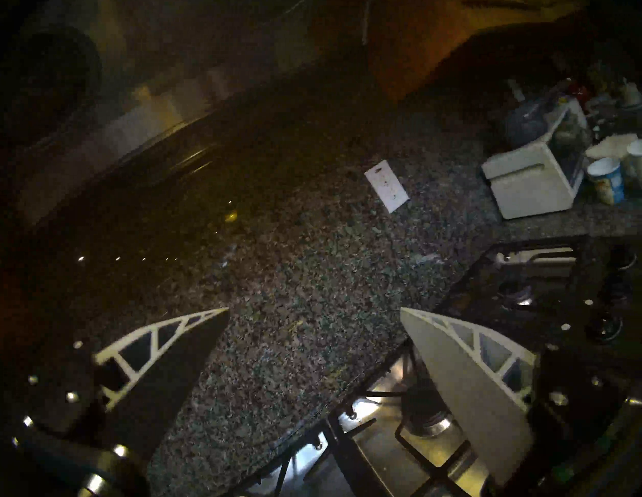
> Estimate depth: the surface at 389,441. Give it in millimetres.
Approximately 333 millimetres.
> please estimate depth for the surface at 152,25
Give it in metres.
Roughly 0.237 metres.
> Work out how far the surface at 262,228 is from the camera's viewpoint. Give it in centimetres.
Depth: 48.6 centimetres.
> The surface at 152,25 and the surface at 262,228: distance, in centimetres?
They're about 36.2 centimetres apart.
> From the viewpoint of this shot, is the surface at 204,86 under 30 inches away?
yes
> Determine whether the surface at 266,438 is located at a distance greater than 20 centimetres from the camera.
yes
